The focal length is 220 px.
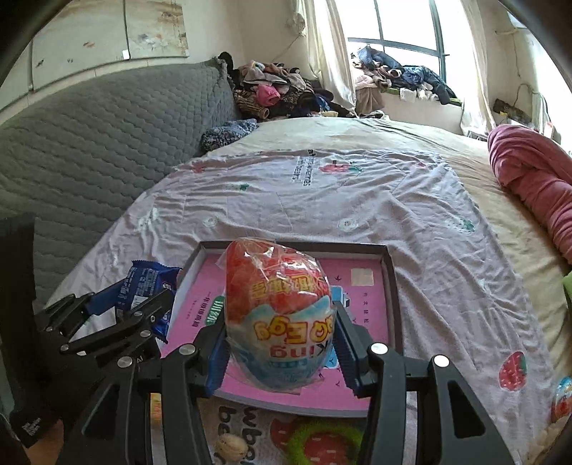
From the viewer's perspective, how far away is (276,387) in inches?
3.44

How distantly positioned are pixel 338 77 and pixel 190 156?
5.782 ft

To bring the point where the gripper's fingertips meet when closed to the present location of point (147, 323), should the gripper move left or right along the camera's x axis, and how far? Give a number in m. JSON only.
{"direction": "left", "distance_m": 0.093}

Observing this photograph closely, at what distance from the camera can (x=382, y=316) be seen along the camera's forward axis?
9.69 inches

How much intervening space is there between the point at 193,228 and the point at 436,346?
0.472 meters

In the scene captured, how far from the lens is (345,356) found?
0.078 m

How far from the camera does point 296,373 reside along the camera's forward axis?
0.083m

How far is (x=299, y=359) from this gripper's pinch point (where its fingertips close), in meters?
0.049

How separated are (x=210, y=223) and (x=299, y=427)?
0.395 m

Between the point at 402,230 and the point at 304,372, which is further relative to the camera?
the point at 402,230

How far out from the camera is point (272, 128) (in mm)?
1134

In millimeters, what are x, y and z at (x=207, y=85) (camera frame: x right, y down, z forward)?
(-471, -1019, 1018)

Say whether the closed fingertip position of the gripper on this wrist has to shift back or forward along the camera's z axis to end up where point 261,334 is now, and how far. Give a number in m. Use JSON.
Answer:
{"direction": "back", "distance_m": 0.048}

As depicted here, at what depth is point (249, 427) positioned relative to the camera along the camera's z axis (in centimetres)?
17.6

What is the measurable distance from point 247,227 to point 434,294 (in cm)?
33.3

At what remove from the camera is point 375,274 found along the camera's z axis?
293 mm

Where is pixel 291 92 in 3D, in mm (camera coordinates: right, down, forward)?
(60, -1231, 1388)

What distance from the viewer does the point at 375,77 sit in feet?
5.477

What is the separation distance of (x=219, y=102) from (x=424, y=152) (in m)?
1.206

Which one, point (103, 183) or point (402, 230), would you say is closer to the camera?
point (402, 230)

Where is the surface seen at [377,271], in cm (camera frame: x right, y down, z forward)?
(13.5, 3.1, 29.5)

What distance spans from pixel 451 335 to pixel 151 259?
0.524 m

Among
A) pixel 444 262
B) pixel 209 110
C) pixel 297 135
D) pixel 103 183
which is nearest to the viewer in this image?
pixel 444 262

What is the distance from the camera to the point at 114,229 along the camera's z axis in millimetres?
498

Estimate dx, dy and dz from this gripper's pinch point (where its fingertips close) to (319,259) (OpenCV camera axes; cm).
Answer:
(5.3, -2.3, 20.2)

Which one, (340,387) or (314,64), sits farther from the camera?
(314,64)

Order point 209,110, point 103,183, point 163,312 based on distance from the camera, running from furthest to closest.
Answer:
point 209,110 → point 103,183 → point 163,312
